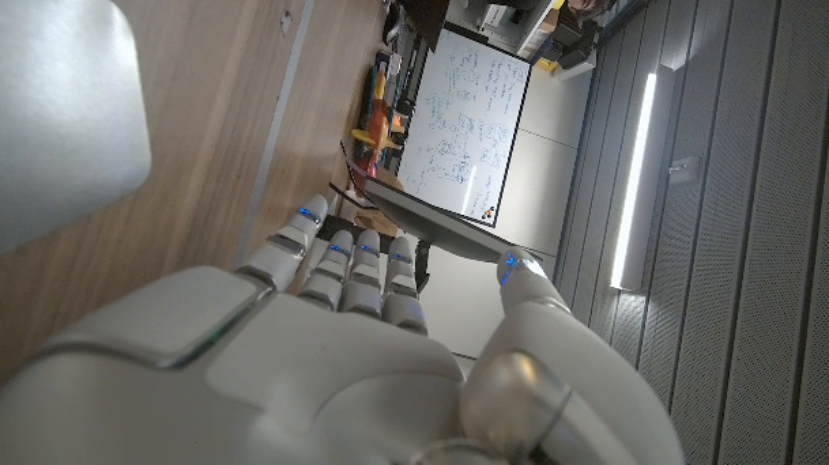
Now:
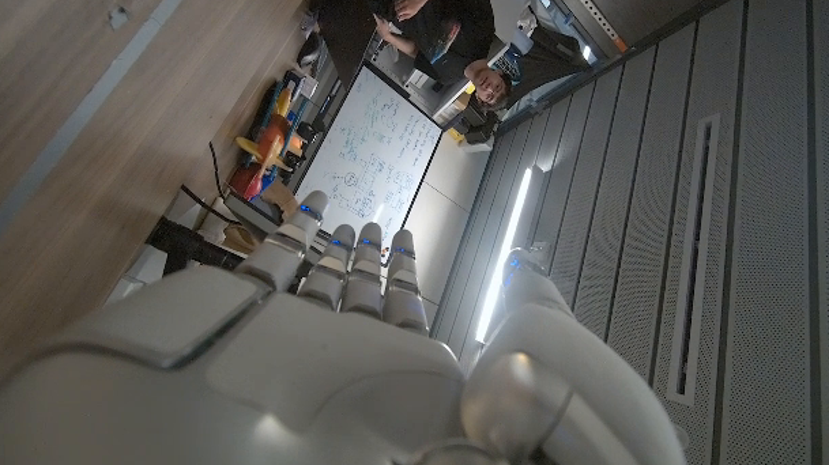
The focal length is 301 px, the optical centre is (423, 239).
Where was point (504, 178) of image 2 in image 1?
[617, 96]
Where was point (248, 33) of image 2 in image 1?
[356, 15]
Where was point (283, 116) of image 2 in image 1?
[382, 99]
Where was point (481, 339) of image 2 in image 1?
[616, 285]
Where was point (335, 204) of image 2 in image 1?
[433, 176]
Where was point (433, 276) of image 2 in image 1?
[545, 226]
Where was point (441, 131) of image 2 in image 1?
[530, 65]
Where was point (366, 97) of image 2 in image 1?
[443, 57]
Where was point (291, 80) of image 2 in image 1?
[382, 61]
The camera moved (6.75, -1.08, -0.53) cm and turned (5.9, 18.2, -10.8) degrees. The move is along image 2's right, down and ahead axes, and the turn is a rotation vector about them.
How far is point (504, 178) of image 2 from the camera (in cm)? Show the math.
In image 1: (617, 96)
Lens distortion: small, but non-square pixels can throw off triangulation
Estimated depth: about 249.9 cm
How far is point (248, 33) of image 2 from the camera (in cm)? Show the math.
In image 1: (356, 15)
Lens distortion: small, but non-square pixels can throw off triangulation
Estimated depth: about 41.8 cm
